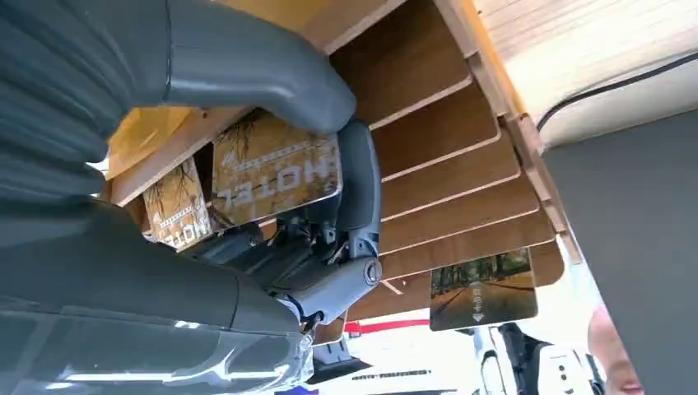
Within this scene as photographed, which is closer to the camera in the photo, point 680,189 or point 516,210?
point 516,210

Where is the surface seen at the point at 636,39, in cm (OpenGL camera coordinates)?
(18.8, 10.5, -23.1)

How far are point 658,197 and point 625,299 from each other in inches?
3.75

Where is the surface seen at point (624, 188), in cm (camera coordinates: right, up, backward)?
(23.7, 1.1, -30.4)

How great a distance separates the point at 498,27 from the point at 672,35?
0.128m

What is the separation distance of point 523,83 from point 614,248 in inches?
5.97

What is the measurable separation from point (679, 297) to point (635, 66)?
167 mm

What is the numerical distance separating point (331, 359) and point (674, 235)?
1.301 m

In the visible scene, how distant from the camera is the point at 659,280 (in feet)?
0.845

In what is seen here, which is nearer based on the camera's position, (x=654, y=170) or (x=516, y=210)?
(x=516, y=210)

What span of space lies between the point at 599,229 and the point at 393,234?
19.7cm

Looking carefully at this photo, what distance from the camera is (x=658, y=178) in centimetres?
29.7

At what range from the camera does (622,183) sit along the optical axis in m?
0.307

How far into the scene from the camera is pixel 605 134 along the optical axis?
0.341 m

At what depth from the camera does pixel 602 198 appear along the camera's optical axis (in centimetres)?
30.7

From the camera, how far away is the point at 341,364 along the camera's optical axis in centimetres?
140.8

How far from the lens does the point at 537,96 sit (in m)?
0.276

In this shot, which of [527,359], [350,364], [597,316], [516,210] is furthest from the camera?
[527,359]

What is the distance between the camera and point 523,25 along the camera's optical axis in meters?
0.206

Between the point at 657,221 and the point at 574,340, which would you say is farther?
the point at 574,340

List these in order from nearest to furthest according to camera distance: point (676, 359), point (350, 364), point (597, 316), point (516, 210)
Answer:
point (516, 210) → point (676, 359) → point (597, 316) → point (350, 364)

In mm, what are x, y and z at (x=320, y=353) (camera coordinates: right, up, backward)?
(-110, -590, -1368)

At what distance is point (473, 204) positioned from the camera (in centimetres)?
19.7
